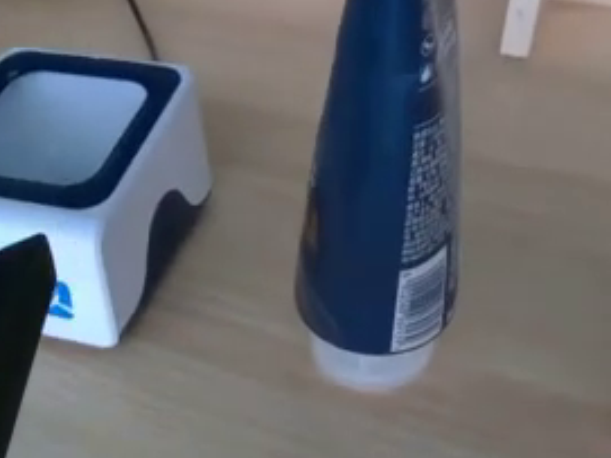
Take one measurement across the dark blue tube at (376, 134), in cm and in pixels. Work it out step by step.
Real size ≈ 3.8 cm
Edge pixels: (318, 133), (460, 136)
Apparent size = sqrt((460 - 318)^2 + (136 - 133)^2) = 142 px
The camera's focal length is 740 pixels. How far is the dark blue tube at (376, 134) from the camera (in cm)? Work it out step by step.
Depth = focal length * real size / apparent size = 740 * 3.8 / 142 = 19.8 cm
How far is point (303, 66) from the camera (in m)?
0.46
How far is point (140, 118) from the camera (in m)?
0.29
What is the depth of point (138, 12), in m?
0.52
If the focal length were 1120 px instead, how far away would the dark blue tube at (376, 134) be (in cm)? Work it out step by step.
Depth = focal length * real size / apparent size = 1120 * 3.8 / 142 = 30.0 cm
